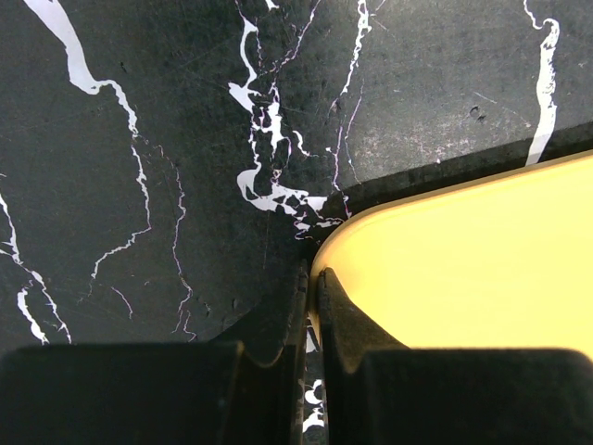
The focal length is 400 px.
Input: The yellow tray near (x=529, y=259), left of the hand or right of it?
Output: right
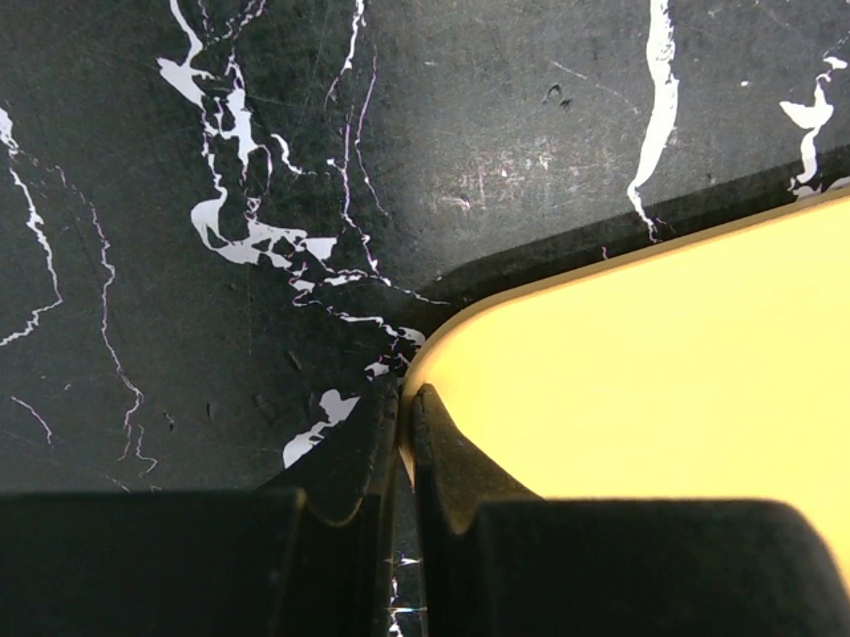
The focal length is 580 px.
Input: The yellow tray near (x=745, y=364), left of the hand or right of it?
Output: right
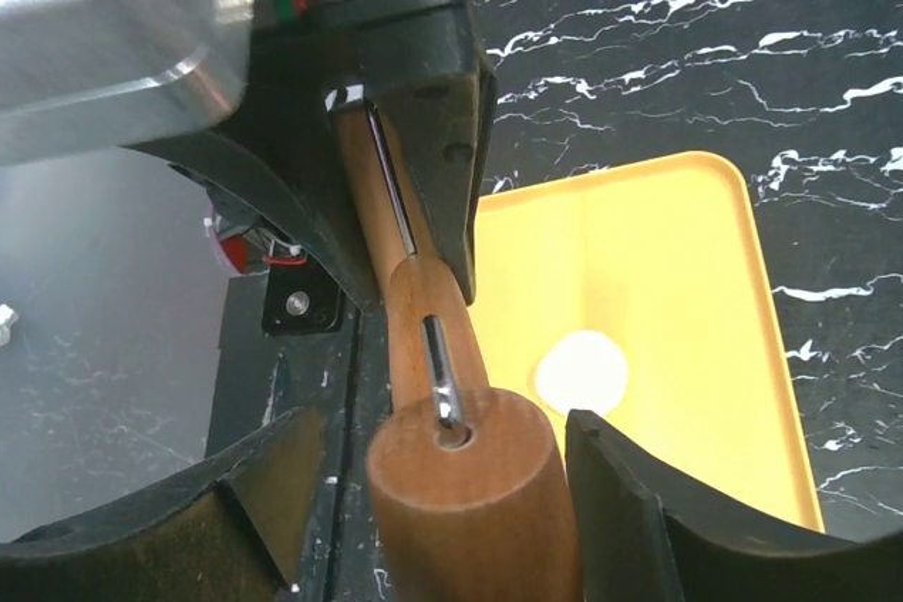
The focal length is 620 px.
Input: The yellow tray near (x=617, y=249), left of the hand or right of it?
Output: right
